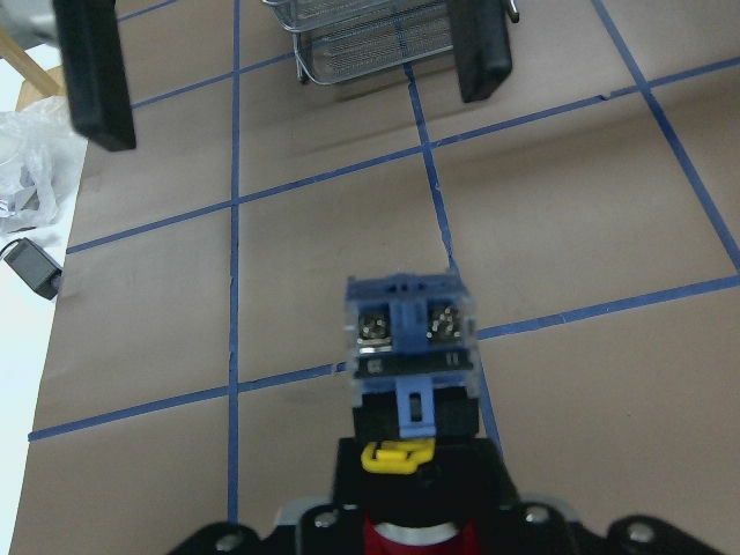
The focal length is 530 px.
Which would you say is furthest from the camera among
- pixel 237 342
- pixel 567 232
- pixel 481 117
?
pixel 481 117

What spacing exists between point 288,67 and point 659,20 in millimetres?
467

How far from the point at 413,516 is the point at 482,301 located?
0.394 metres

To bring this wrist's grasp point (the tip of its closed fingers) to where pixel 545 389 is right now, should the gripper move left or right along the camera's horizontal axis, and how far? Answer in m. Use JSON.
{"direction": "right", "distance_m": 0.134}

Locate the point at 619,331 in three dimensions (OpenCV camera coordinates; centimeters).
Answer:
(21.2, 4.8, 46.4)

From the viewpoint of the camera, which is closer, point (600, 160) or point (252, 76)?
point (600, 160)

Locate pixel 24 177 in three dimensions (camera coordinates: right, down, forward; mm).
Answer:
(-523, -148, 795)

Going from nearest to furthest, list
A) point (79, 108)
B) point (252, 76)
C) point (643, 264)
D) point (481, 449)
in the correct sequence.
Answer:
point (79, 108)
point (481, 449)
point (643, 264)
point (252, 76)

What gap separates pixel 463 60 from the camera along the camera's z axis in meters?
0.136

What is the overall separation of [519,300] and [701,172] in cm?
21.6

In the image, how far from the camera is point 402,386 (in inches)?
5.09

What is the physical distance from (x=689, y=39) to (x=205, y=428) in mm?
663

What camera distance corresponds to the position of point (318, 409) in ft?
1.649

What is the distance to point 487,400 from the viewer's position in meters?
0.466

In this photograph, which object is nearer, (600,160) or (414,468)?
(414,468)

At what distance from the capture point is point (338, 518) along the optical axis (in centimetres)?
11.3

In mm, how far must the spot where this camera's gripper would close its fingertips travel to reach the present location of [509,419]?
317

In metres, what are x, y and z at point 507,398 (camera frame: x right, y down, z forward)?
(0.114, 0.105, 0.462)

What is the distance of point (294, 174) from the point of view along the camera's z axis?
0.649 meters

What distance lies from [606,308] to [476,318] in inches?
4.49

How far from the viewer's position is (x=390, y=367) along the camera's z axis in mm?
130

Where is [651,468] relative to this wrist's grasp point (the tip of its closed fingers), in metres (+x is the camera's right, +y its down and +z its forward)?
(0.200, 0.089, 0.249)

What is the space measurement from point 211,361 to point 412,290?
1.516 feet

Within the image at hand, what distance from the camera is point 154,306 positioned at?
0.611m

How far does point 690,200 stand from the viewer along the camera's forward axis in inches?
19.78

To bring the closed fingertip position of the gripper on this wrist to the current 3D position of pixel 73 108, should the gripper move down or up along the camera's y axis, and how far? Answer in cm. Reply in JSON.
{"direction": "up", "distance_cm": 9.5}
